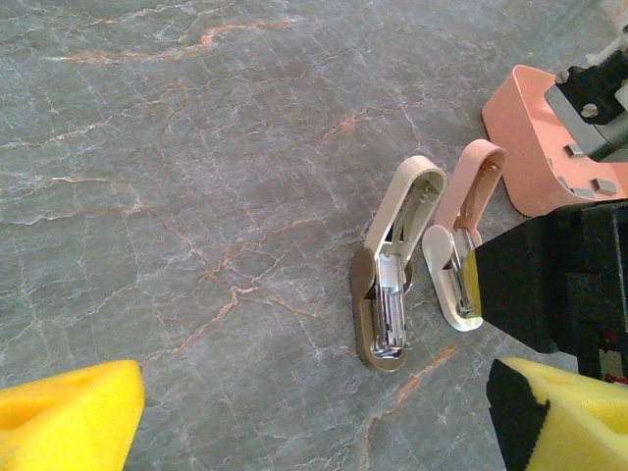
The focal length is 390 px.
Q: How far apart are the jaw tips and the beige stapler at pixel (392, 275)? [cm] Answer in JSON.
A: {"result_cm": 13}
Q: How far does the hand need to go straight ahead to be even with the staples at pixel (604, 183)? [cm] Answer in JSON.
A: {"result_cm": 29}
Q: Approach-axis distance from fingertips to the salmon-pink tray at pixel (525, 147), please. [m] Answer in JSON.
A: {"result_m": 0.23}
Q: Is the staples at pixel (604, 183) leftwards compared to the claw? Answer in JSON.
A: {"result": false}
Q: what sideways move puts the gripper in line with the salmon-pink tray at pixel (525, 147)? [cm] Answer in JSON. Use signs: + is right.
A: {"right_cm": 16}
